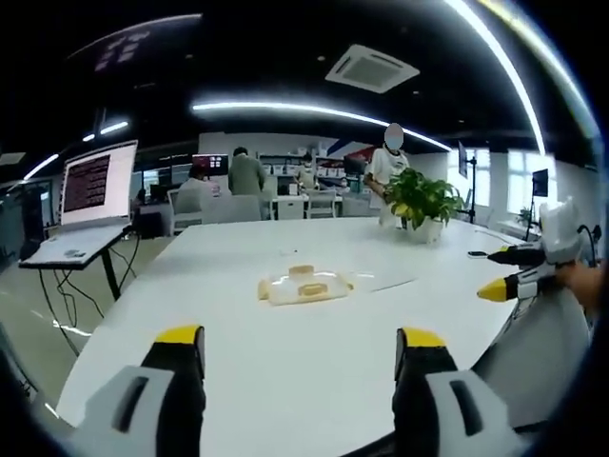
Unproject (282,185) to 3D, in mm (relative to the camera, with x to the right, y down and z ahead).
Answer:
(-563, -1480, 5666)

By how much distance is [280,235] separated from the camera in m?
0.886

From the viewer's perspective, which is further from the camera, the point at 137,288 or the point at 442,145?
the point at 442,145

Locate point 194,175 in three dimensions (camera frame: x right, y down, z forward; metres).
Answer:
(-1.489, -0.844, 2.421)

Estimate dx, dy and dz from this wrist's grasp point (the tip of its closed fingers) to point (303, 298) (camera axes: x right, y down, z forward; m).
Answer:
(0.005, 0.071, 0.257)

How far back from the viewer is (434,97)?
239.4 centimetres

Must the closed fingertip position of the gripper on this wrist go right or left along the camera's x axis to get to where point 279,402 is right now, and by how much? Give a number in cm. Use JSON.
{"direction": "left", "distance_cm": 2.2}

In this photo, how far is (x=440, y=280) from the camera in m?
0.439

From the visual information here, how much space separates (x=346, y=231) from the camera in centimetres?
97.6

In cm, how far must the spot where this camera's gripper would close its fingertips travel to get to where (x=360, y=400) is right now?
15.7

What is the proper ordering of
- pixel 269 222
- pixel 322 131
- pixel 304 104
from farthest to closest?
pixel 322 131, pixel 304 104, pixel 269 222

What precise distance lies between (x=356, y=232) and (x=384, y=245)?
0.715 ft

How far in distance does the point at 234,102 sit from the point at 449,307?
4.636m

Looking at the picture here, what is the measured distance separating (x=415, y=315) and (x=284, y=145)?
6039 millimetres

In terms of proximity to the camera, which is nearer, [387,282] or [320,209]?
[387,282]

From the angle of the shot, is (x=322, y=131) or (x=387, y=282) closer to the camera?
(x=387, y=282)

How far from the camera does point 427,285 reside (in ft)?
1.383

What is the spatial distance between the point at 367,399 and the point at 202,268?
510 millimetres

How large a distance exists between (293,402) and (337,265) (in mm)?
424

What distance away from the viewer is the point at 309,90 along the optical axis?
314.6 cm

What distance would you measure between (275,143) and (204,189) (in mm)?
3916

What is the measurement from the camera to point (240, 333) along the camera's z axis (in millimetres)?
283

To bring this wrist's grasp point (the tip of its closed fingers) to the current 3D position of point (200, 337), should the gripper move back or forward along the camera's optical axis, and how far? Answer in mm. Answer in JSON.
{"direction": "back", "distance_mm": 37}

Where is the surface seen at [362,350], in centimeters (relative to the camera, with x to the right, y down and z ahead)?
(8.7, 16.5, 24.7)

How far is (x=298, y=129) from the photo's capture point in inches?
214.09

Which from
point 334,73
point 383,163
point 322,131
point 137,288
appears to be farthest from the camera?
point 322,131

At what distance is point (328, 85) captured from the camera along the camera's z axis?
9.395 ft
